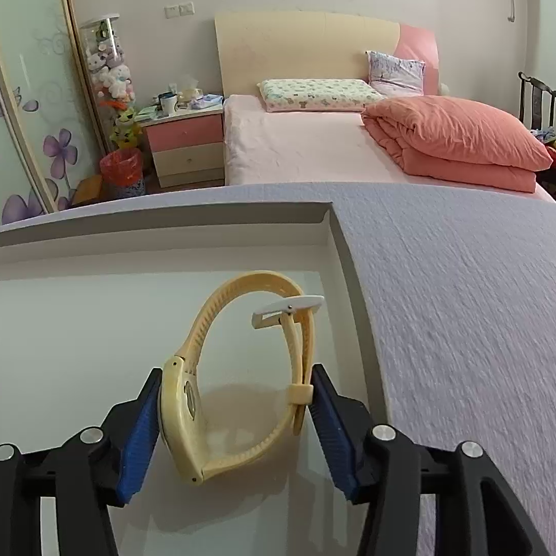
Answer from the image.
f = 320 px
Of the cream-yellow wristwatch and the white tray at [78, 315], which sits deeper in the scene? the white tray
The cream-yellow wristwatch less wide than 3.9 cm? no
